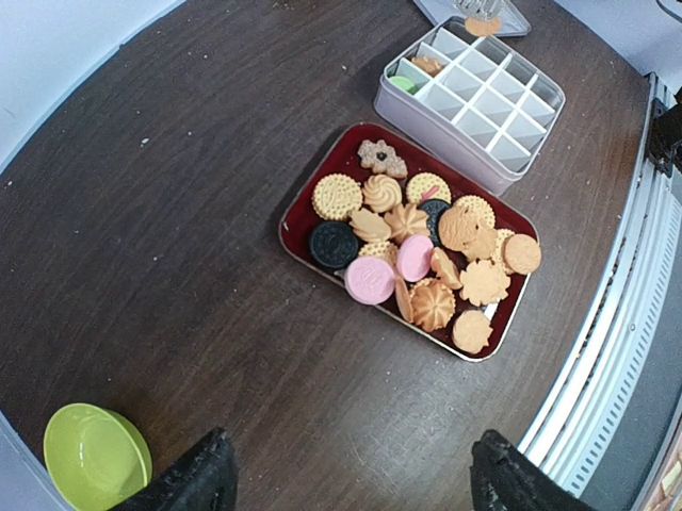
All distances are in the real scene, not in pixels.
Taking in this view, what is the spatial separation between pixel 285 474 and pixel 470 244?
0.914 feet

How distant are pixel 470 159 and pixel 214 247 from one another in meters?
0.27

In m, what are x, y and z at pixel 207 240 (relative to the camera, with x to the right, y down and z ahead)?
(-0.139, -0.026, 0.330)

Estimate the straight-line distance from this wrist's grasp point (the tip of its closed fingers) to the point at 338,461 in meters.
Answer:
0.24

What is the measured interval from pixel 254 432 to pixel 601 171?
542 mm

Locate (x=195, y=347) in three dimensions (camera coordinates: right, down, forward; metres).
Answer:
(-0.143, 0.075, 0.306)

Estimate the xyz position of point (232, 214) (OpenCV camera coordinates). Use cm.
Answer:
(-11.5, -5.2, 33.8)

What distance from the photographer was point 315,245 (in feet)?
1.06

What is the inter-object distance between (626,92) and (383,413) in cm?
68.4

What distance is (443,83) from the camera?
1.211 ft

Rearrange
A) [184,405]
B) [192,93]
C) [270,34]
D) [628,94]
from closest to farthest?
[184,405]
[192,93]
[270,34]
[628,94]

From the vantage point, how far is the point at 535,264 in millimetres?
334

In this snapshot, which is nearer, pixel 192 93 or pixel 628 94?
pixel 192 93

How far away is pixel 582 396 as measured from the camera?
337mm

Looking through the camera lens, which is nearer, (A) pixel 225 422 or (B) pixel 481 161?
(A) pixel 225 422

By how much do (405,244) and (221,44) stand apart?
0.35 metres

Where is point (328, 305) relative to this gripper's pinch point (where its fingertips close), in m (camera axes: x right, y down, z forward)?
(-0.021, -0.018, 0.237)

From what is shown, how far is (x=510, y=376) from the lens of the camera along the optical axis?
33.4 cm

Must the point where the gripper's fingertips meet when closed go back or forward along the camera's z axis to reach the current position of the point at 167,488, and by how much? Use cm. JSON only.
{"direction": "back", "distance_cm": 3.3}

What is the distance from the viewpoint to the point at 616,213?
0.40m

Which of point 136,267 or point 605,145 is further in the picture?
point 605,145

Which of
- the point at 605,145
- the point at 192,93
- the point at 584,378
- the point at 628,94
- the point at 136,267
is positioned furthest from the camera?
the point at 628,94

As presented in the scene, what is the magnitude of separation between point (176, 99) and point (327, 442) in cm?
40.9

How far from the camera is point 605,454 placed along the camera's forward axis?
1.054 feet

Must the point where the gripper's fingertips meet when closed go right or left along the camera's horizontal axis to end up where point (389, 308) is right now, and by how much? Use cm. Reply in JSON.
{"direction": "right", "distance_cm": 3.5}

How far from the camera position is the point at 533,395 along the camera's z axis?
0.33m

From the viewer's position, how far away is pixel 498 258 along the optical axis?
0.34 metres
